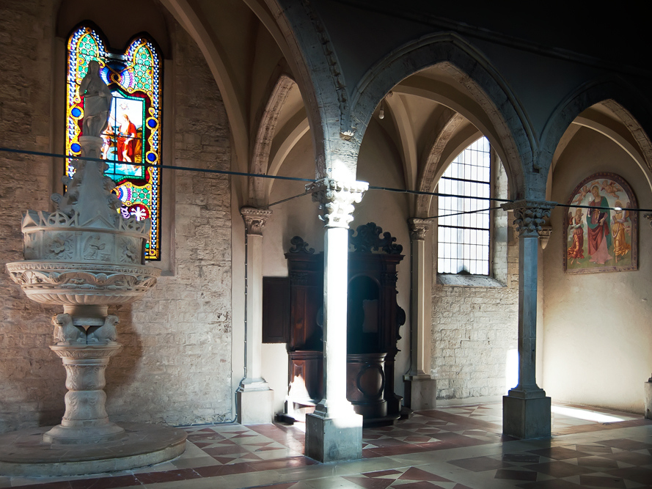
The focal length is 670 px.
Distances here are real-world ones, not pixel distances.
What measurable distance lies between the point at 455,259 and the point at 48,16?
23.3 ft

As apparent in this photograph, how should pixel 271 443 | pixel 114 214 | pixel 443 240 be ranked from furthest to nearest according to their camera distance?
pixel 443 240 > pixel 271 443 > pixel 114 214

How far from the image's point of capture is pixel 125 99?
855cm

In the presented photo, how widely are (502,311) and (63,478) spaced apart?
7.75 meters

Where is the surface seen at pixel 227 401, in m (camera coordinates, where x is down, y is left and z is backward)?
(2.04, 1.27, -8.69)

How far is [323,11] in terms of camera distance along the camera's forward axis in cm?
663

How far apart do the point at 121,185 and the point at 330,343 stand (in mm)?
3629

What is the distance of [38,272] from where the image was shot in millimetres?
5836

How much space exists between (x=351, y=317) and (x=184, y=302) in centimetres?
247

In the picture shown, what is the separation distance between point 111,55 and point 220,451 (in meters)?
5.00

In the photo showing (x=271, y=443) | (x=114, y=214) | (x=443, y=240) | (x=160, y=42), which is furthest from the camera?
(x=443, y=240)

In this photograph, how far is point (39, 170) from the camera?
7665 mm

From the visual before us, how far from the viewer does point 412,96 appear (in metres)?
9.93

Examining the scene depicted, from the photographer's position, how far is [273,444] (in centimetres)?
732

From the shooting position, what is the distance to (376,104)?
6896 mm

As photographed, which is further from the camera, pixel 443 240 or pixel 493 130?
pixel 443 240

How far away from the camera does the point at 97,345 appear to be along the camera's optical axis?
6320mm

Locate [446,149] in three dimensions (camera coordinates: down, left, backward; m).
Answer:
(-1.47, -1.87, -10.47)

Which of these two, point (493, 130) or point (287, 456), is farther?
point (493, 130)

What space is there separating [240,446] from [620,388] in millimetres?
6289

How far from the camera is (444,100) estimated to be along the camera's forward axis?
8835 millimetres

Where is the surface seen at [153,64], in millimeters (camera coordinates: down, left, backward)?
(-2344, 2239, -8698)

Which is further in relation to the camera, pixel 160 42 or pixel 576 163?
pixel 576 163
